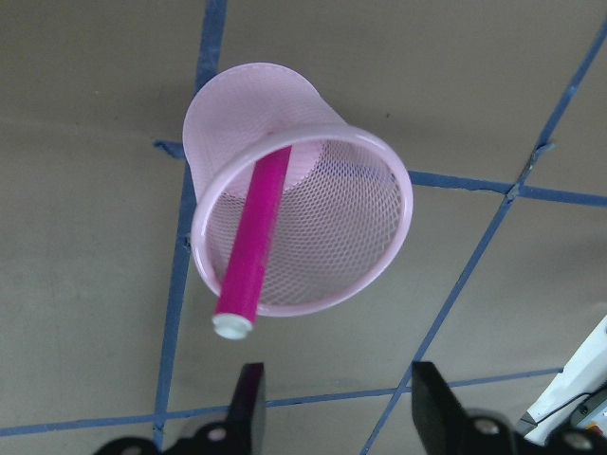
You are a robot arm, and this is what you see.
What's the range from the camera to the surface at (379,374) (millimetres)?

I'd estimate 432 mm.

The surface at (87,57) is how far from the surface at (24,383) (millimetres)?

Around 234 mm.

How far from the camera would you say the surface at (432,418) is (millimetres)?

About 130 mm.

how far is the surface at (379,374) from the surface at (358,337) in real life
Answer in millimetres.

Straight line: 70 mm.

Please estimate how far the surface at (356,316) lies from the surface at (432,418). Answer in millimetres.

That's roughly 239 mm.

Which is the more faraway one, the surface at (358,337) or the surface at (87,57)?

The surface at (358,337) is farther.

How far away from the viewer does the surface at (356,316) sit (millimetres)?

About 369 mm from the camera.

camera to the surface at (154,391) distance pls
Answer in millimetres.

I'd say 350 mm.

